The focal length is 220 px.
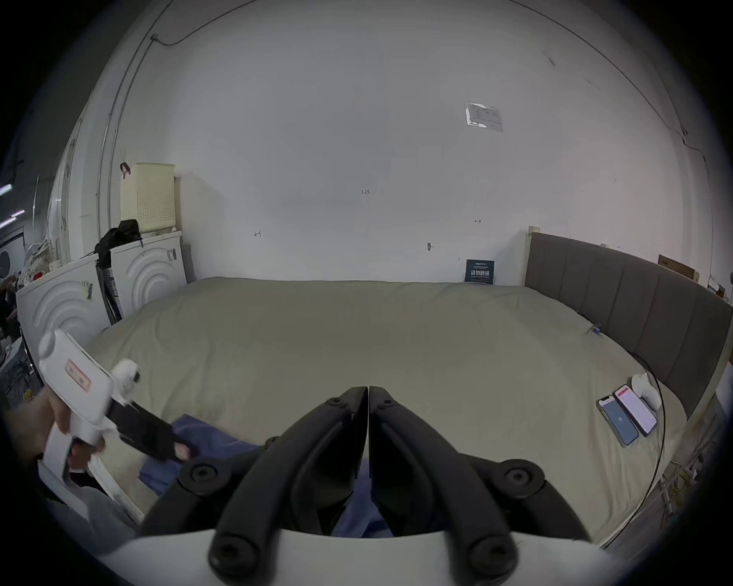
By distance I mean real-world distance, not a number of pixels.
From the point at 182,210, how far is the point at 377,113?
56.66 inches

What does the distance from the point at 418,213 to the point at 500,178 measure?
525 mm

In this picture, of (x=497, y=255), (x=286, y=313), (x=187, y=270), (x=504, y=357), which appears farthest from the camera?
(x=187, y=270)

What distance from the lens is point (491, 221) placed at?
3.348ft

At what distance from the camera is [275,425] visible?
0.29 m

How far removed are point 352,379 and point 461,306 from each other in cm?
52.4

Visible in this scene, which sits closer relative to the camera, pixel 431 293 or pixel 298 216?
pixel 431 293

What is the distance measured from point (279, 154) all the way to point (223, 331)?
3.200 ft

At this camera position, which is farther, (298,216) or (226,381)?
(298,216)

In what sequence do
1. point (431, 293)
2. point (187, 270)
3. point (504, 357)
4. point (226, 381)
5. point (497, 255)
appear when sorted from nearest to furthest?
point (226, 381) < point (504, 357) < point (431, 293) < point (497, 255) < point (187, 270)

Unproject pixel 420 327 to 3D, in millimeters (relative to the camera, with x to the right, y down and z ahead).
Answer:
(156, 98, 619)

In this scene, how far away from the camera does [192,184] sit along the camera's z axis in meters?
1.05

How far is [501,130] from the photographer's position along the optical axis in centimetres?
83.6

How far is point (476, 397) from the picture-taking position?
1.139 feet

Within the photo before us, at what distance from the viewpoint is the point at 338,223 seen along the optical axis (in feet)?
3.58

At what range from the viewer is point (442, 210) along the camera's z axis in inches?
40.54

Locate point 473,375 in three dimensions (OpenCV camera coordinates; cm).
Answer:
(22.6, 17.5, 40.5)

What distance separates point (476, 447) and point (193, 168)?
189.8 cm

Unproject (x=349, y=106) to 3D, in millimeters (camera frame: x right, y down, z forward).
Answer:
(-91, -994, 870)

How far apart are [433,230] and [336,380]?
3.028 ft

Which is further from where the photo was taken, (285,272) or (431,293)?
(285,272)

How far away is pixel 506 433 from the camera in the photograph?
261 millimetres

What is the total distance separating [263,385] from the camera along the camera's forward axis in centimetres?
37.7
